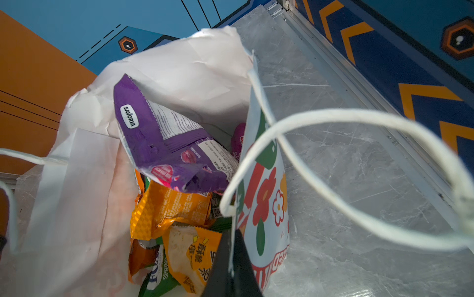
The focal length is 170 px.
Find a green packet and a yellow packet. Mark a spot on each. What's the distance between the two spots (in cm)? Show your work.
Green packet: pixel (160, 282), depth ≈ 15.7 cm
Yellow packet: pixel (191, 243), depth ≈ 13.8 cm
Offset in the image plane ≈ 5.6 cm
Depth offset = 15.7 − 13.8 = 1.9 cm
Total distance = √(offset in the image plane² + depth offset²) = √(5.6² + 1.9²) = 5.9 cm
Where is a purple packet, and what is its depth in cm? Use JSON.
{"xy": [173, 152], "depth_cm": 13.5}
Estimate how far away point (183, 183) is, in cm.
9.8
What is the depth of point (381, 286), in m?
0.232
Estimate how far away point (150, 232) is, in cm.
15.5
